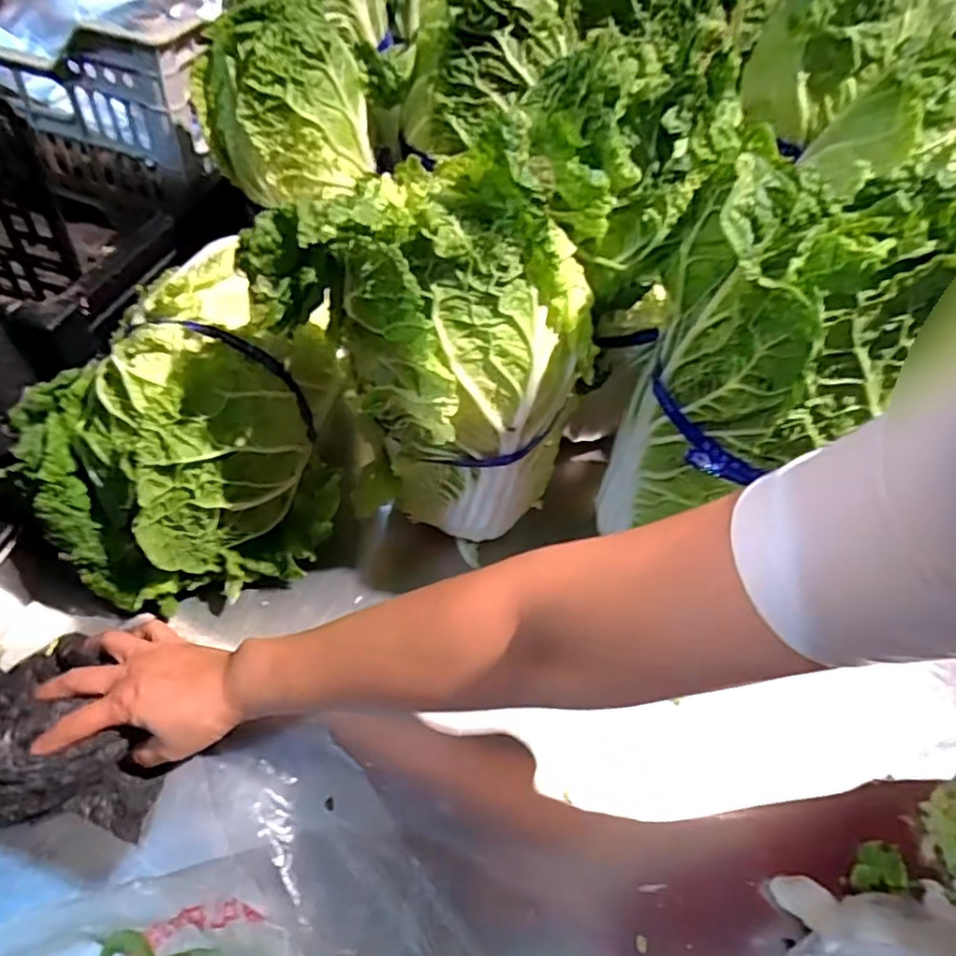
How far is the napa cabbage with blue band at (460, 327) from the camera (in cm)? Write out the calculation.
Edge pixels: (416, 162), (492, 541)
True span ~ 26.1 cm
Span in the image = sqrt((492 - 416)**2 + (541 - 162)**2) = 387 px
Focal length ~ 640 px
Depth = focal length * true span / span in the image = 640 * 26.1 / 387 = 43.2 cm
